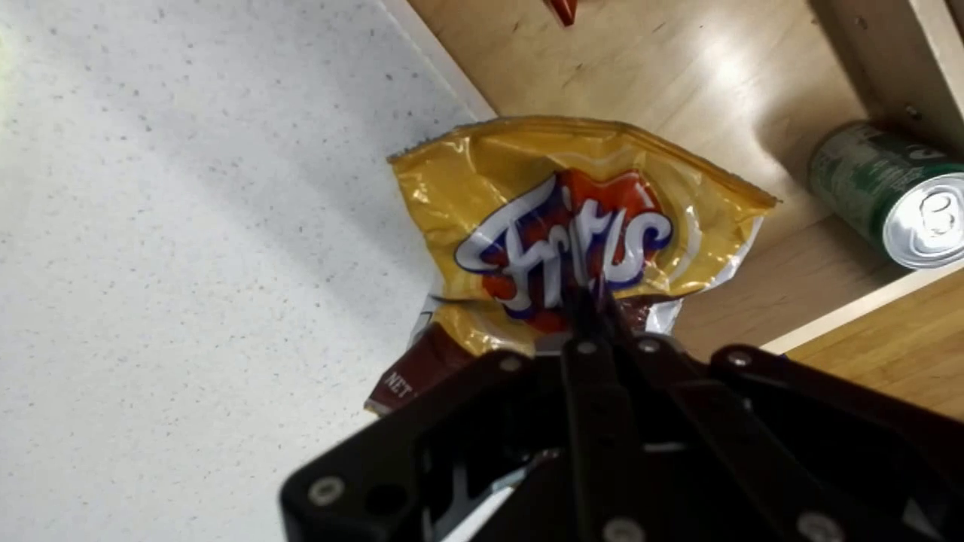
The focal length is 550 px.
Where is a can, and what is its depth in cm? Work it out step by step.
Position in the image: (889, 189)
Opposite edges: (869, 241), (923, 142)
Size in pixels = √((923 − 869)² + (241 − 142)²) = 113 px
Physical size ≈ 6.6 cm
Distance from the camera = focal length × physical size ÷ size in pixels = 550 × 6.6 ÷ 113 = 32.1 cm
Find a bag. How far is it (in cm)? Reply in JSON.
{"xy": [512, 241], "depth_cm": 16.7}
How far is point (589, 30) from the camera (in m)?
0.36
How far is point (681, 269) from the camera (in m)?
0.17
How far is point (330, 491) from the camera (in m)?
0.09
